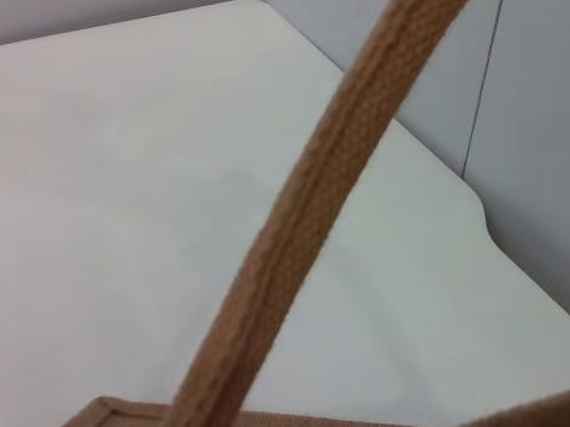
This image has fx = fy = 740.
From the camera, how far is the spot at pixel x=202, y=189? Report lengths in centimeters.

Approximately 57.1 centimeters.

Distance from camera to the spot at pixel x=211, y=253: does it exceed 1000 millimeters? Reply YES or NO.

NO

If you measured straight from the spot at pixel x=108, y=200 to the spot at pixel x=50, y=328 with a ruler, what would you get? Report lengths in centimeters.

Around 12.8 centimeters, point to point.

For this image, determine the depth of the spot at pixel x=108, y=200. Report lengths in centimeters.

About 56.2 centimeters.

